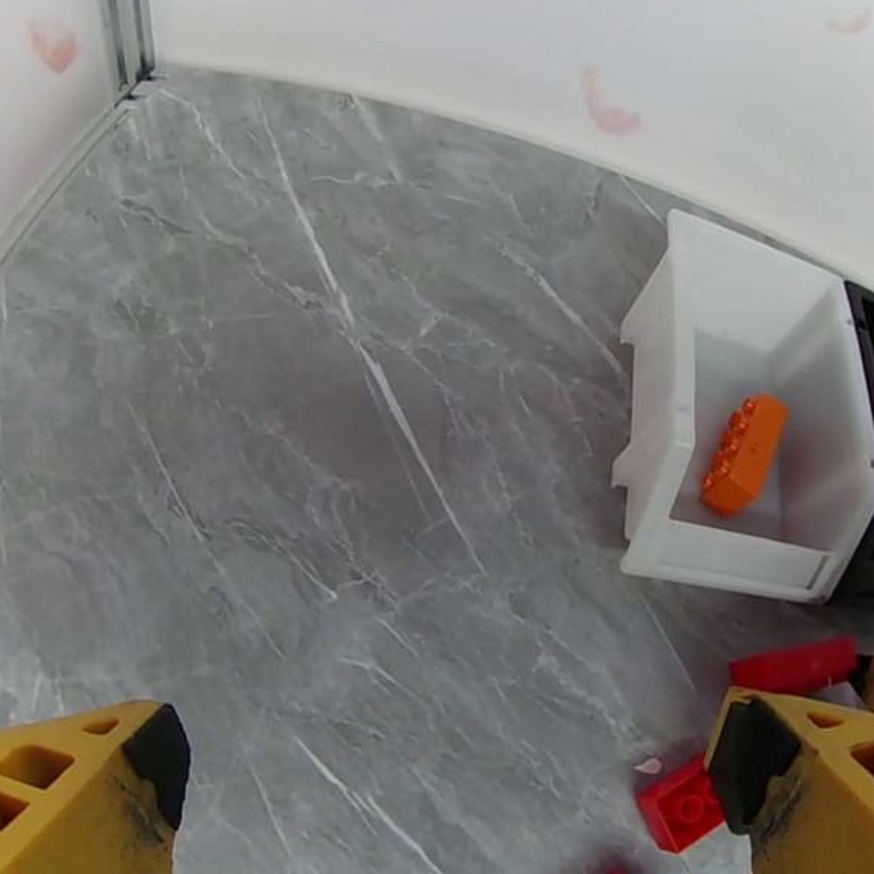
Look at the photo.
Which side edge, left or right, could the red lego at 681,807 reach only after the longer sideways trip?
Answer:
left
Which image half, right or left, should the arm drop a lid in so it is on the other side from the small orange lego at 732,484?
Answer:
left
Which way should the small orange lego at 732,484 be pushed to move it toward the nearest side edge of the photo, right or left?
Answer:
right
